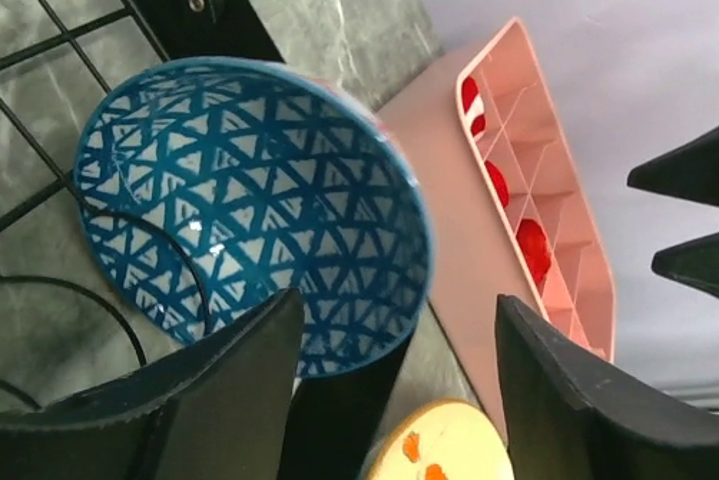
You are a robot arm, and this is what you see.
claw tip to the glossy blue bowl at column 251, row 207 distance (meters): 0.077
